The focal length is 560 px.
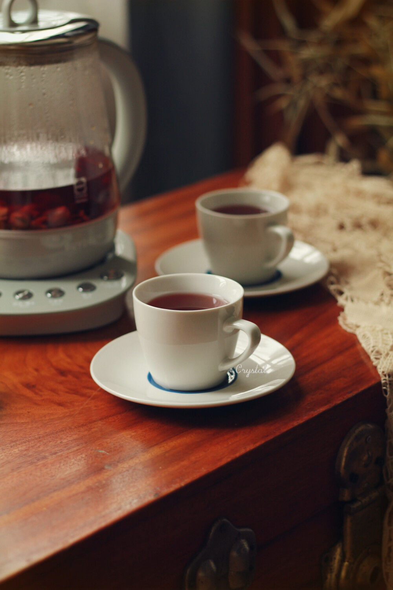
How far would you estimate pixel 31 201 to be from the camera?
0.56 meters

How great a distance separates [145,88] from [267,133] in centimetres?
50

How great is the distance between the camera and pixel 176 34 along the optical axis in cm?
180

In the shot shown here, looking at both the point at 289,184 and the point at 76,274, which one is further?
the point at 289,184

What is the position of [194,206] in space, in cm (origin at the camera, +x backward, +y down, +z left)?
(-97, -15, 0)

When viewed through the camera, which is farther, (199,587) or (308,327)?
(308,327)

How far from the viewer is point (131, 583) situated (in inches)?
14.9

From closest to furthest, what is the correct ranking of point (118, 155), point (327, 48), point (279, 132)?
point (118, 155)
point (327, 48)
point (279, 132)

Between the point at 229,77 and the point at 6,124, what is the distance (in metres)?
1.63

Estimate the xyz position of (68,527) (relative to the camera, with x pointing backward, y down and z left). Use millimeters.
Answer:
(-342, 142, 78)

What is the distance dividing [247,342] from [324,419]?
0.32ft

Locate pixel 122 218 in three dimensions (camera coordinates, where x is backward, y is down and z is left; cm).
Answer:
(-92, -13, 12)

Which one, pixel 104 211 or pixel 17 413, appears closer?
pixel 17 413

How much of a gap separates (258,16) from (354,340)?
5.59 feet

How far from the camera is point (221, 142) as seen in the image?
214cm

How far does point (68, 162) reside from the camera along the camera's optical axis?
0.59m

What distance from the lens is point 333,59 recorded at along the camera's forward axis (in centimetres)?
131

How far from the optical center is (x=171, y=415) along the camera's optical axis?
1.48ft

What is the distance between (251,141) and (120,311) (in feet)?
5.32

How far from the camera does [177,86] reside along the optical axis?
6.18 feet

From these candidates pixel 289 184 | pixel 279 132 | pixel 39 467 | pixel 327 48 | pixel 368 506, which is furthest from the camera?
pixel 279 132

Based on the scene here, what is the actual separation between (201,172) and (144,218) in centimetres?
125

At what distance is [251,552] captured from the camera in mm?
443
